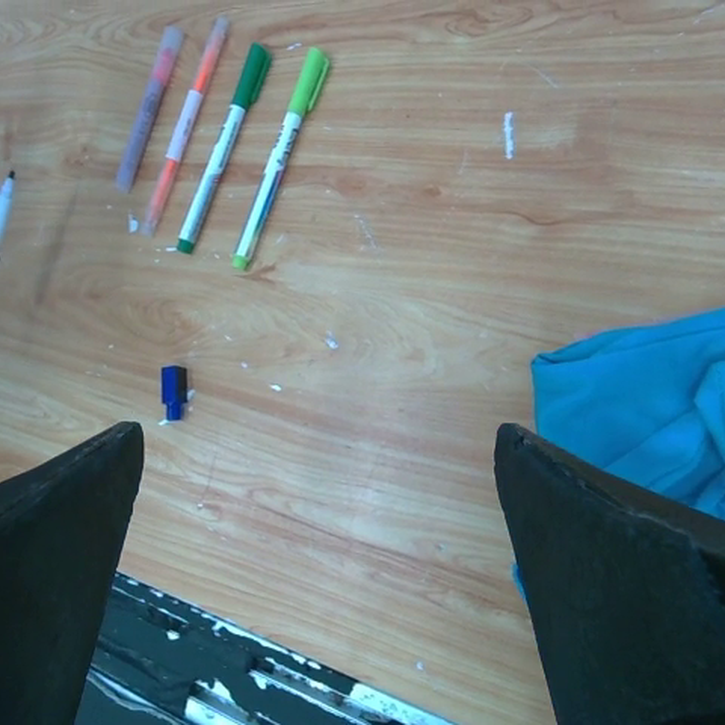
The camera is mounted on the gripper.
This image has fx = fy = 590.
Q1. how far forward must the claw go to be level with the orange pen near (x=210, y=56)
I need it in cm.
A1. 32.8

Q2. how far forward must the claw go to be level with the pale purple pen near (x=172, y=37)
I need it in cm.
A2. 35.5

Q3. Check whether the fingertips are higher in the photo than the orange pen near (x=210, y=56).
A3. No

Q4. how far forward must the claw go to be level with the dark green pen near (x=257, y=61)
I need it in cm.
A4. 30.4

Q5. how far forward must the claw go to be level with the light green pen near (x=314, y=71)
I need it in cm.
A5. 27.9

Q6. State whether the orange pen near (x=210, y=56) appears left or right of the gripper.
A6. left

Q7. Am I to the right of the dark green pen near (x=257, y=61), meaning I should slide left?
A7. Yes

